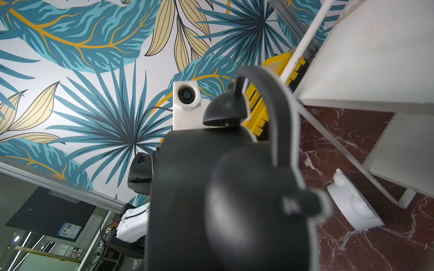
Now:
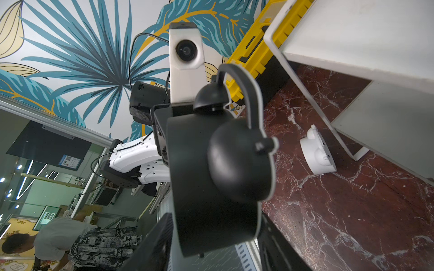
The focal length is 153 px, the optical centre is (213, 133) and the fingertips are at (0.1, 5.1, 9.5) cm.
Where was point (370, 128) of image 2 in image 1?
[412, 167]
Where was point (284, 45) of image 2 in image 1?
[298, 91]
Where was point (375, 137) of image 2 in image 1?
[421, 178]
